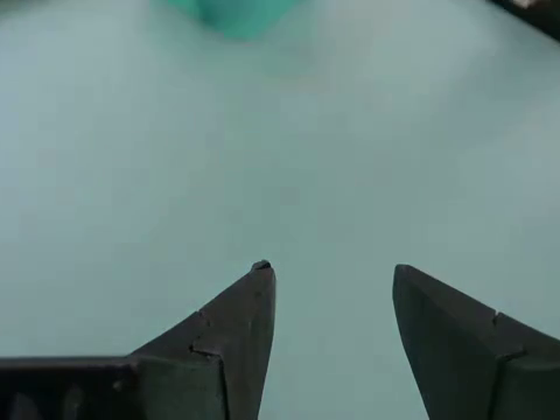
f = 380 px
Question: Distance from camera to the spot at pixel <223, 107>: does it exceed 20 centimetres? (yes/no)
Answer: yes

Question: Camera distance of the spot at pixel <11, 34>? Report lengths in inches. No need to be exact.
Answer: Approximately 11 inches.

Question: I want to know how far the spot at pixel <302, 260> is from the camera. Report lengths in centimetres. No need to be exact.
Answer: The spot at pixel <302, 260> sits about 24 centimetres away.

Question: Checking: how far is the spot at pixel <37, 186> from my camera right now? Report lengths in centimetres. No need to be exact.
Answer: Depth: 23 centimetres.

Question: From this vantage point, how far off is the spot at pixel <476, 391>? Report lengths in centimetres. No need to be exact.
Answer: Looks like 6 centimetres.

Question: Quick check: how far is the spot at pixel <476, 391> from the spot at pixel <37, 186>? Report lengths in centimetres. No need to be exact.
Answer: Just about 25 centimetres.

